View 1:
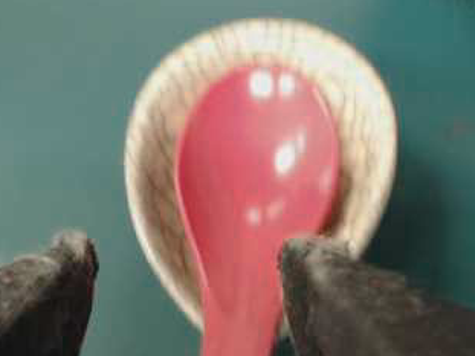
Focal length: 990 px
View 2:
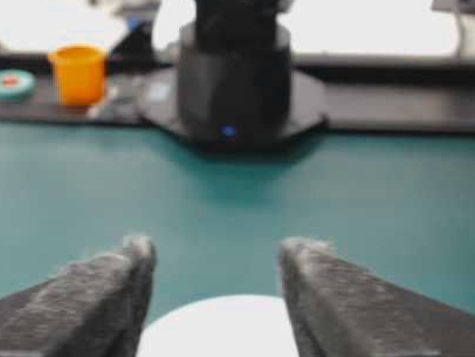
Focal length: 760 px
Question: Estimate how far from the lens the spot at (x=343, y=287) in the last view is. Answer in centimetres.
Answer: Roughly 12.4 cm.

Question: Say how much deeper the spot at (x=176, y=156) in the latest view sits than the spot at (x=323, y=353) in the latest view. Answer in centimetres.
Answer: Just about 63.2 cm.

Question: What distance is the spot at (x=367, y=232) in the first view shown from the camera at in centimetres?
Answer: It's roughly 21.1 cm from the lens.

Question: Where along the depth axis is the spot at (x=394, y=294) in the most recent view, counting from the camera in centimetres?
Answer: That's 12.2 cm.

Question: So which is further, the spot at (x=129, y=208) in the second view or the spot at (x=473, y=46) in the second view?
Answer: The spot at (x=473, y=46) in the second view lies farther out.

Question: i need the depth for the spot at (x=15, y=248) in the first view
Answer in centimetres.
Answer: Estimated at 24.5 cm.

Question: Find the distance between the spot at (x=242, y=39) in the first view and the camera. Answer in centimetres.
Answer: It's about 24.2 cm away.

